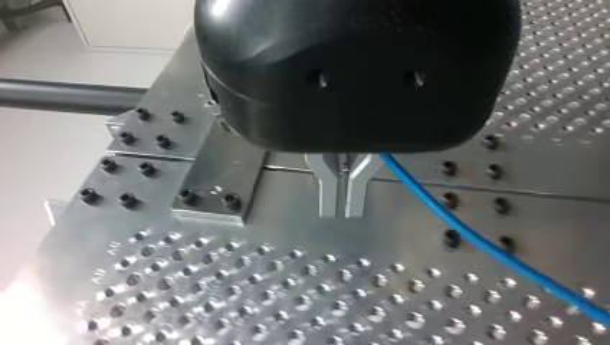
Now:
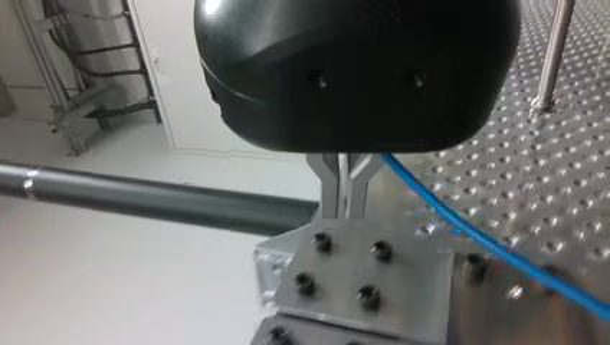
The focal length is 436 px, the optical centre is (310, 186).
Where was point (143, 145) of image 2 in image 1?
[54, 46]
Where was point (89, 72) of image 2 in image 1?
out of view
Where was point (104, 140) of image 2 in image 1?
[13, 42]
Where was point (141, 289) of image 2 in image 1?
[72, 184]
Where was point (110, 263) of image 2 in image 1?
[38, 164]
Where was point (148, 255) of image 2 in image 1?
[75, 153]
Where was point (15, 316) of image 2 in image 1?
out of view
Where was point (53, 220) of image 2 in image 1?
out of view
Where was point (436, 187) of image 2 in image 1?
hidden
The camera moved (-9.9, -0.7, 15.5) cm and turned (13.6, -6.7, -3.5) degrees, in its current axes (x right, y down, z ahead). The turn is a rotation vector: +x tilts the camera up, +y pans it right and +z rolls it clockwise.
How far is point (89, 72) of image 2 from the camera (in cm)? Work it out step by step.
In image 1: out of view, so can't triangulate
Depth: about 181.4 cm
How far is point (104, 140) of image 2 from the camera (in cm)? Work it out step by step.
In image 1: (13, 42)
Lens distortion: small
Without the rotation = (13, 42) rotated by (-13.6, 6.7, 3.5) degrees = (100, 142)
Parallax in x = 100 - 104 = -4 px, too small to triangulate
Depth: about 188.9 cm
